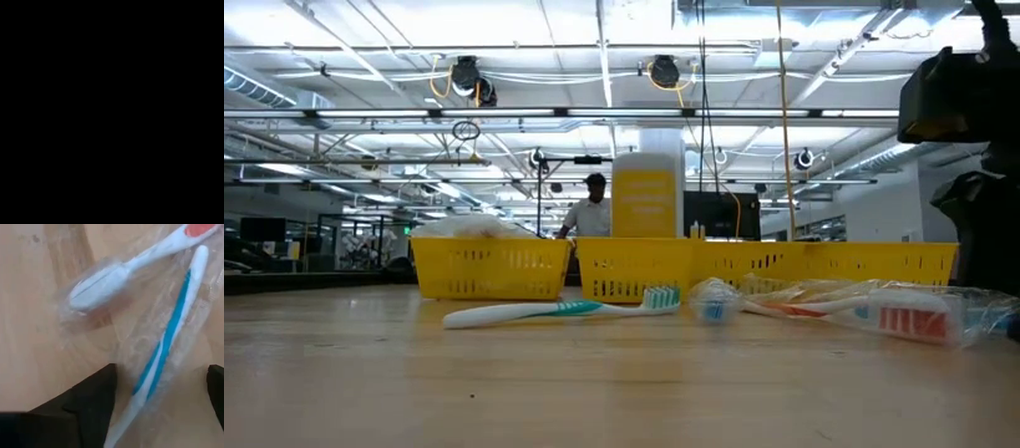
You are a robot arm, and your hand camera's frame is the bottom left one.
the red-headed toothbrush at column 127, row 267 side-to-side offset from the gripper axis ... 1.6 centimetres left
the blue toothbrush at column 168, row 336 above/below tool axis (wrist cam) ... 2.8 centimetres up
Wrist image vertical direction from the tool axis for the red-headed toothbrush at column 127, row 267 ... Up
